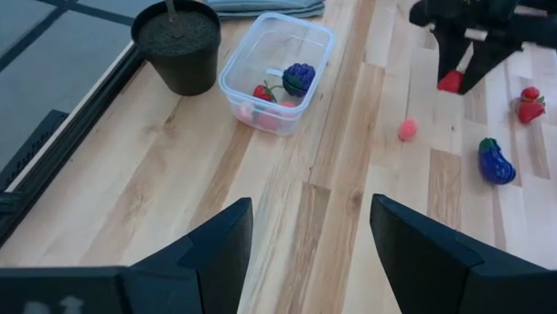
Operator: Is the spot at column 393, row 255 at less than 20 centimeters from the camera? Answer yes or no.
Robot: Yes
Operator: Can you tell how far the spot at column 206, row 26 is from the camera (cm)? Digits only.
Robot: 43.0
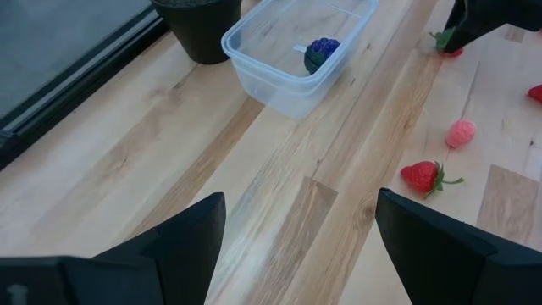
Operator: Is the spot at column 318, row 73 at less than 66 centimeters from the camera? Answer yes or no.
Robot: Yes
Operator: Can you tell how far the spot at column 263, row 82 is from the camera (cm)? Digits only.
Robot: 30.0
